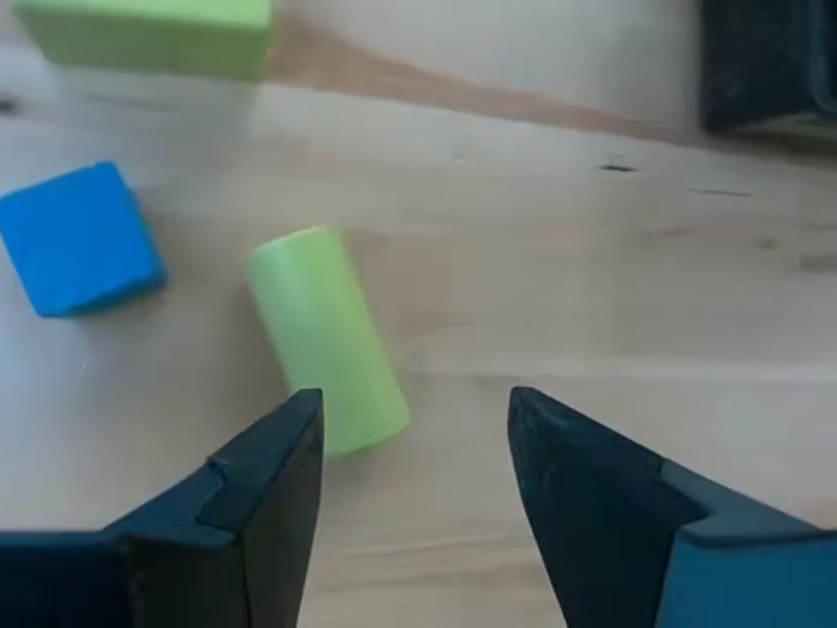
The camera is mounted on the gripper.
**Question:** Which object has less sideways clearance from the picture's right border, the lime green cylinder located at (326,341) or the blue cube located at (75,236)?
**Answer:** The lime green cylinder

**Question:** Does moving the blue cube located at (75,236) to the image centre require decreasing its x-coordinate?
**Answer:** No

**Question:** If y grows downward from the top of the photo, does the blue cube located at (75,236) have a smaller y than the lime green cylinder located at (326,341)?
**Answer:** Yes

